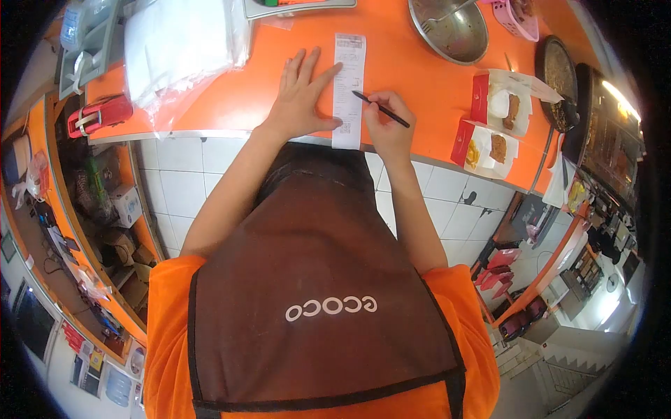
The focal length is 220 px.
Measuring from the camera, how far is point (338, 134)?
40.9 centimetres

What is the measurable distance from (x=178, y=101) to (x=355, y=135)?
14.83 inches

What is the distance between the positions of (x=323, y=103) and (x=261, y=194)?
21.1 centimetres

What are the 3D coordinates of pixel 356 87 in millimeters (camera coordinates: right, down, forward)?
(64, -231, 361)

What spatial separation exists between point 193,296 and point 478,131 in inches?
23.84

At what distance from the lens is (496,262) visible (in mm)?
2244

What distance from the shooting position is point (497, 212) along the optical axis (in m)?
1.945

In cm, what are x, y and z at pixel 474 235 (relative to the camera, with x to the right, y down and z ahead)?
(174.1, 31.6, 201.7)

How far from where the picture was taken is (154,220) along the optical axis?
1.513 m

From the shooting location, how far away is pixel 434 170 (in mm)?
1531

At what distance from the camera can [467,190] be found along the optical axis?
5.554 ft

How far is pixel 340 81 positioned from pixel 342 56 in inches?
2.02

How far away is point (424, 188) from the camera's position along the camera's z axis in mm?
1586

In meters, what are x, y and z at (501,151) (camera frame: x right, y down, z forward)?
(0.474, -0.152, 0.408)

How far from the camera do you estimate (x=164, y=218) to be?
1.577 metres

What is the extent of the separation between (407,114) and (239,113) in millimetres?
482

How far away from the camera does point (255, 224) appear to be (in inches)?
9.78
